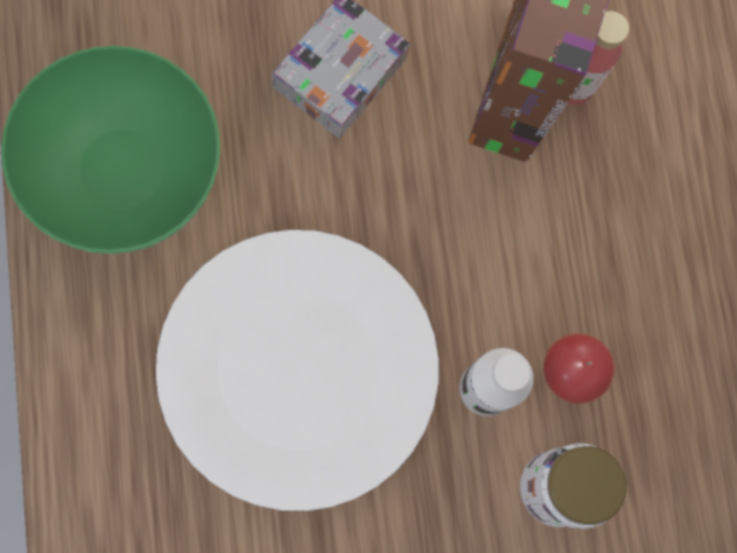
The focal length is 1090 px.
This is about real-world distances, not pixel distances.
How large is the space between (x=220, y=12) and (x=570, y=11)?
380 mm

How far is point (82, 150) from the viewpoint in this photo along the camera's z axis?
1.04m

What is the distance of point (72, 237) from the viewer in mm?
993

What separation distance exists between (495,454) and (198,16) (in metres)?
0.52

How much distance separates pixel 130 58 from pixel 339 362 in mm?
343

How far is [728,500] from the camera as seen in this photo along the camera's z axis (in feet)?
3.35

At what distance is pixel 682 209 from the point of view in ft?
3.54

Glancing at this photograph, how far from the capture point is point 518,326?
1043mm

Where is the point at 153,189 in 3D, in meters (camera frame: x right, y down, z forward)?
(-0.206, -0.083, 1.042)

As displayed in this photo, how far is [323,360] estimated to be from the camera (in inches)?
40.10

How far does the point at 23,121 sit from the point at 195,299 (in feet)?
0.75

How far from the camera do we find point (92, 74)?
1027 millimetres

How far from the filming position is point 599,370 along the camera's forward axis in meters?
0.98

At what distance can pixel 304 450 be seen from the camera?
3.279 feet

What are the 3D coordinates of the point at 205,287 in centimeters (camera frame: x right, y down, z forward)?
(-15.1, 1.0, 101.1)

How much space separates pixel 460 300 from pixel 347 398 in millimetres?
144

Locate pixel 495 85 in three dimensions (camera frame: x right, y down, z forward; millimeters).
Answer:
(108, -162, 932)

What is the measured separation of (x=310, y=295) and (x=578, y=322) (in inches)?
10.12
